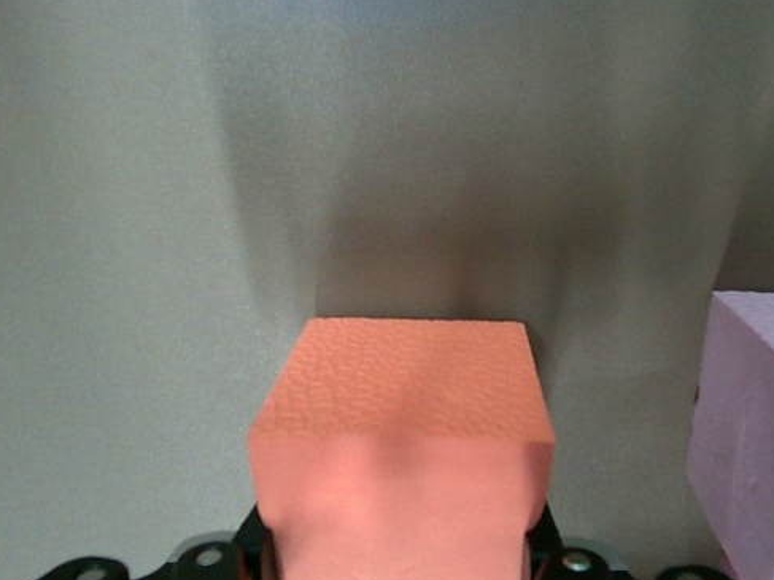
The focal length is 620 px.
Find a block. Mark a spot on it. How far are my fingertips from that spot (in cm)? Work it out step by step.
Where the fingertips would meet: at (406, 524), depth ≈ 16.4 cm
Block: at (402, 434), depth ≈ 11.5 cm
Forward = object depth − fingertip depth = 11.5 − 16.4 = -4.9 cm
Right of the fingertips ≈ 0.2 cm
Down from the fingertips ≈ -3.5 cm
Total distance = √(forward² + right² + down²) = √((-4.9)² + 0.2² + (-3.5)²) = 6.0 cm
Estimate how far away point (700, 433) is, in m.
0.183
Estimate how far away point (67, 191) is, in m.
0.162
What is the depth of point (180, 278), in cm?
17.0
